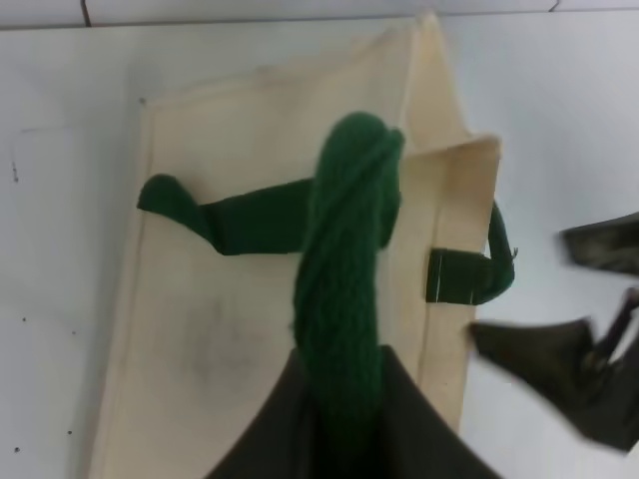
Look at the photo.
**Question:** I want to know how far the bag at <231, 330> is from the camera. A rough figure will do. Say it as you would aloud.
**Answer:** four hundred forty-two millimetres

